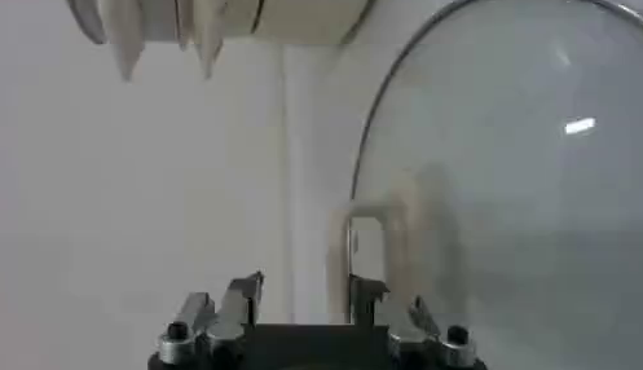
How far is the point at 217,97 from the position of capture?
606 millimetres

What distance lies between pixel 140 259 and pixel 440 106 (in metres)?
0.451

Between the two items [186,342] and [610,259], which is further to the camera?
[610,259]

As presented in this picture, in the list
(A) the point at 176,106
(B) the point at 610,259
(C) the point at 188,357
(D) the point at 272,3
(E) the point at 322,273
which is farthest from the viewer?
(A) the point at 176,106

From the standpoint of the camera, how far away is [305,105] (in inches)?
20.78

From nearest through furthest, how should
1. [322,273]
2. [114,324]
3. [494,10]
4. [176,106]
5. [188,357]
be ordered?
[188,357] < [494,10] < [322,273] < [114,324] < [176,106]

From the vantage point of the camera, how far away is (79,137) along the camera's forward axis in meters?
0.540

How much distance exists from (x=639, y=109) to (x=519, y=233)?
0.224ft

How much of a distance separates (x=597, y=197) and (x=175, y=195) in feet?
1.666

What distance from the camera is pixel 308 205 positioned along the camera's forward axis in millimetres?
528

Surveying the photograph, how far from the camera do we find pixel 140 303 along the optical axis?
0.544 m

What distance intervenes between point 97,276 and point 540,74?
0.539 meters

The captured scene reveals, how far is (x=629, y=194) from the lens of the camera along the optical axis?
0.155 metres

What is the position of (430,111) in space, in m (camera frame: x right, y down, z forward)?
(0.066, -0.045, 0.266)

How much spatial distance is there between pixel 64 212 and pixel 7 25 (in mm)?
262

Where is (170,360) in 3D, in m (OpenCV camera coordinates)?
(-0.042, 0.048, 0.115)

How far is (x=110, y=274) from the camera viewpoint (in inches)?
21.09

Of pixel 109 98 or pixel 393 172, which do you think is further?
pixel 109 98

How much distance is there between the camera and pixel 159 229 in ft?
1.843

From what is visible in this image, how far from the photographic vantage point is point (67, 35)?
1.800 ft

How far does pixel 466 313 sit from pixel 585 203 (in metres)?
0.088

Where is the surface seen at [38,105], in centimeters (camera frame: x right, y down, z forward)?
(-37.3, -10.5, 52.7)
